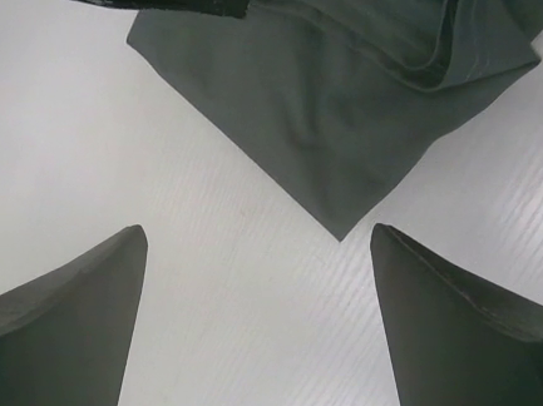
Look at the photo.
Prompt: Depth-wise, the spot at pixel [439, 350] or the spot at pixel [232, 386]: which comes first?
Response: The spot at pixel [439, 350]

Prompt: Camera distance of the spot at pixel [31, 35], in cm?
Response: 38.2 centimeters

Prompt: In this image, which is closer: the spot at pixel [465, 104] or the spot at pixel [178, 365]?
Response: The spot at pixel [465, 104]

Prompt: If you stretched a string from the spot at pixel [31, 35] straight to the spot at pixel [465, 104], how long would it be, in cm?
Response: 33.1 centimeters

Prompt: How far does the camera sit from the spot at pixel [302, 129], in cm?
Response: 29.2 centimeters

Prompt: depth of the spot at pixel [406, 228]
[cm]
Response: 28.9 centimeters

